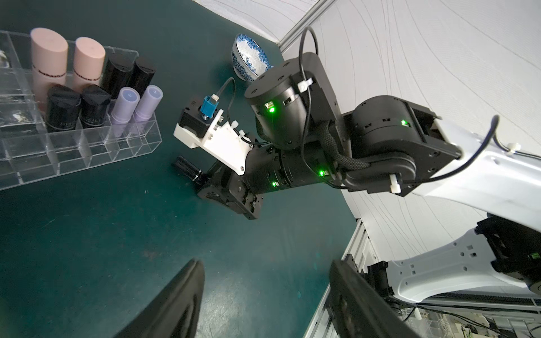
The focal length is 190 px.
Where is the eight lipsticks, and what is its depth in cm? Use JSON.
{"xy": [94, 102], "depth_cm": 16.9}
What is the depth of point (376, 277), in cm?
44.4
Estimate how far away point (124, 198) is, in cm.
22.6
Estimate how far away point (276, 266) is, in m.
0.36
